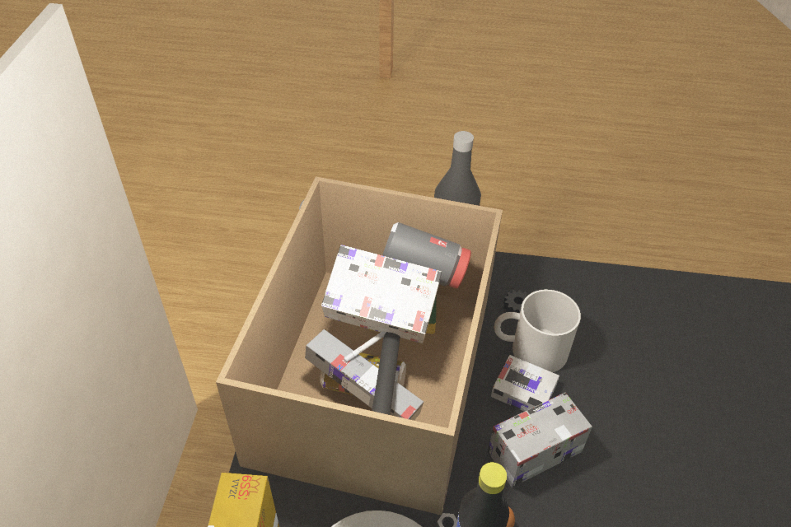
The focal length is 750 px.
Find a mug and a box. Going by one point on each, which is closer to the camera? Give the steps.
Mug: at (546, 319), depth ≈ 123.9 cm
Box: at (381, 293), depth ≈ 107.7 cm
Comparison: 107.7 < 123.9
Answer: box
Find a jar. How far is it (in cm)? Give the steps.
Position in the image: (428, 253)
Opposite edges: (387, 242), (466, 270)
Apparent size = √((466 − 387)² + (270 − 242)²) = 84 px
Actual size ≈ 12.5 cm
Distance from the camera = focal length × actual size / apparent size = 750 × 12.5 / 84 = 111.6 cm
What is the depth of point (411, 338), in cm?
110.4
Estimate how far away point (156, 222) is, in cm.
246.5
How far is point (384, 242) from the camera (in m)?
1.246
